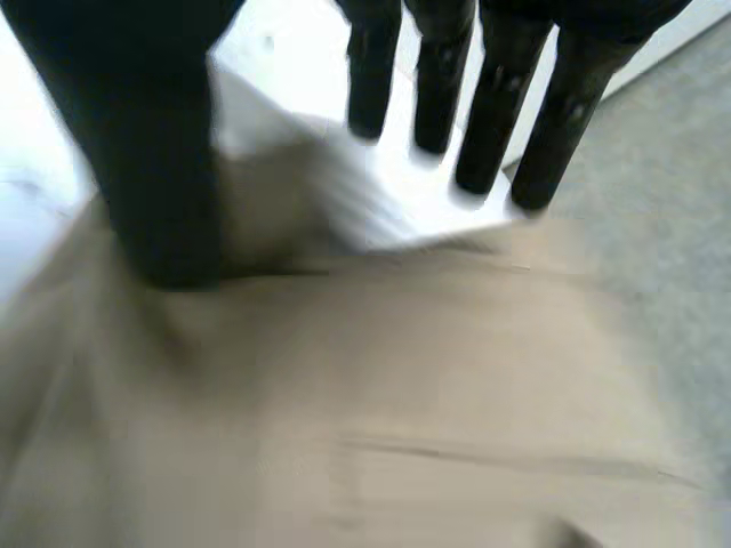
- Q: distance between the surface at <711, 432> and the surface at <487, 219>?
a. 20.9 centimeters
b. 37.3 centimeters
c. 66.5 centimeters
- b
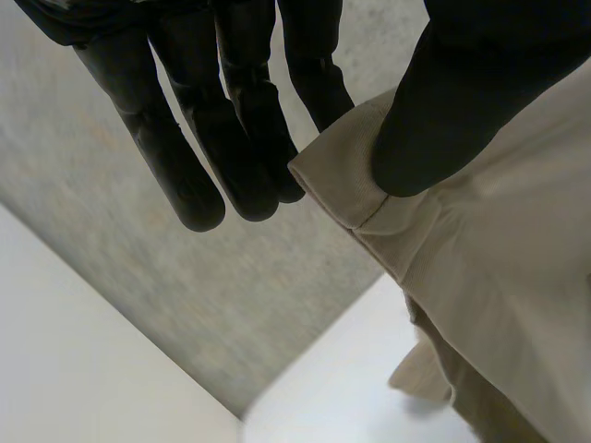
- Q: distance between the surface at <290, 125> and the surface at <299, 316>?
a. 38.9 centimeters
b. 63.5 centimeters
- a
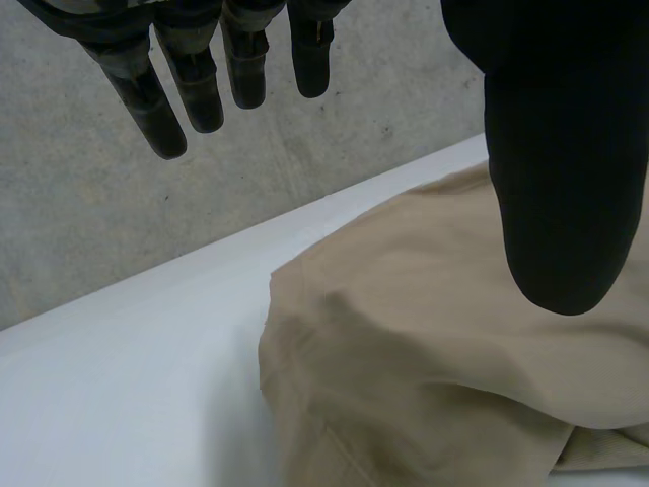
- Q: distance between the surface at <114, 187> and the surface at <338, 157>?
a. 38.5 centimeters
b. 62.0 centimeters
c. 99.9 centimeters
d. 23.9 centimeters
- a
